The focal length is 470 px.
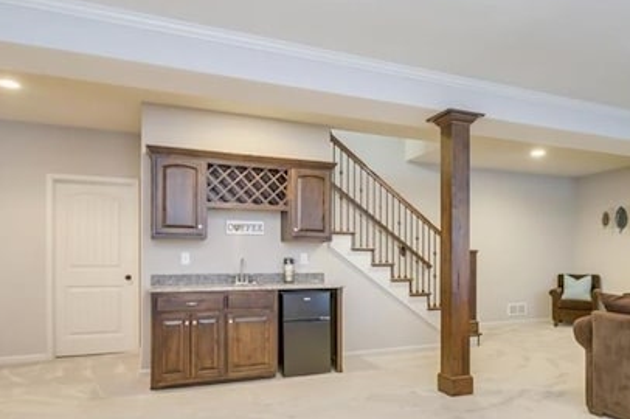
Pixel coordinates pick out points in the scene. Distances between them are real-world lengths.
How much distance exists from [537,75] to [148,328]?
172 inches

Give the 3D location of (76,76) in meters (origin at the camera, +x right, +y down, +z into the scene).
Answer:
(-1.63, -0.90, 3.61)

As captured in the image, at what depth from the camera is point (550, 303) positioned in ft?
26.4

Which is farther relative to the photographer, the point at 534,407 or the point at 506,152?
the point at 506,152

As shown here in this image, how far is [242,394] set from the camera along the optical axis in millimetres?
4009

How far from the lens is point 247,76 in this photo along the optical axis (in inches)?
140

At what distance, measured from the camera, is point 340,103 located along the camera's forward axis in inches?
156

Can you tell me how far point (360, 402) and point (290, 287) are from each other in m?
1.40

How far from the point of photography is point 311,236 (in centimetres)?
516

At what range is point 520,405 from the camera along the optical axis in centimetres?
339

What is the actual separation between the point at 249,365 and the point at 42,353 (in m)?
2.72

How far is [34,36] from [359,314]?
3.92 metres

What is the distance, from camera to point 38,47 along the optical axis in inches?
125

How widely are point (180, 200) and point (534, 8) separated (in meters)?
3.47

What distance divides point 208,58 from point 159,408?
8.68ft

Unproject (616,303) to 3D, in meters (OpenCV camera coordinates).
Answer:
(2.17, 0.67, 3.08)

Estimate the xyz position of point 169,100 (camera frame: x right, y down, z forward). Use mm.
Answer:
(-1353, -1021, 4831)

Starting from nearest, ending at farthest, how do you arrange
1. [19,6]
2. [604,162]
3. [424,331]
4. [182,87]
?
1. [19,6]
2. [182,87]
3. [424,331]
4. [604,162]

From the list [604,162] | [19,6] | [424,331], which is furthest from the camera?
[604,162]

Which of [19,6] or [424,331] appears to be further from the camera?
[424,331]

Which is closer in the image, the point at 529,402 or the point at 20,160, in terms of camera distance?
the point at 529,402

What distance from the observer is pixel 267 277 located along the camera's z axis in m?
5.25

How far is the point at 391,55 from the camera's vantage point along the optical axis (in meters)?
3.67
